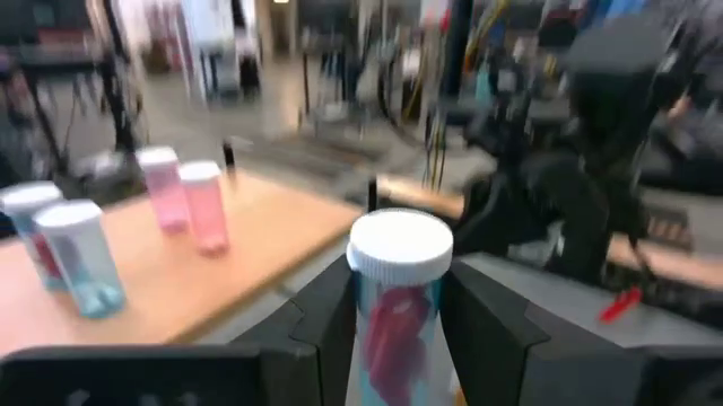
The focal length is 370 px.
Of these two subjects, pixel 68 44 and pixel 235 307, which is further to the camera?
pixel 68 44

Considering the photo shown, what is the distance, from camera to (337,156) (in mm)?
3472

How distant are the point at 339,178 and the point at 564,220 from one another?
275.2cm

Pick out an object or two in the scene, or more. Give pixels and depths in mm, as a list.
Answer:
- white-capped bottle [398,299]: 88 mm

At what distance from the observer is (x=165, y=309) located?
8.42 inches

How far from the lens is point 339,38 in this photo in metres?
4.204

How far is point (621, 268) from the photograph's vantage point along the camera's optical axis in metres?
0.447

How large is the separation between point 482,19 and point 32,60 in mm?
2991

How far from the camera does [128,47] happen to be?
9.211 feet

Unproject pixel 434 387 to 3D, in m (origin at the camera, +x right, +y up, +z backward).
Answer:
(0.064, -0.166, -0.334)

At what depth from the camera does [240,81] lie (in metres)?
5.634

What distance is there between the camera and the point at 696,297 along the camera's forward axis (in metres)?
0.411

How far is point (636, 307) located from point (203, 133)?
4.345 meters

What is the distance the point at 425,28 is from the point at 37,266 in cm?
533.2

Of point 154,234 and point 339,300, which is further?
point 154,234

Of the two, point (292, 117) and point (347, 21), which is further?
point (292, 117)

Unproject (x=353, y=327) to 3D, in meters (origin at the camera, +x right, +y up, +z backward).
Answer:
(-0.003, -0.031, -0.092)

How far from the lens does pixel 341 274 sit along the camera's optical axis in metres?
0.090
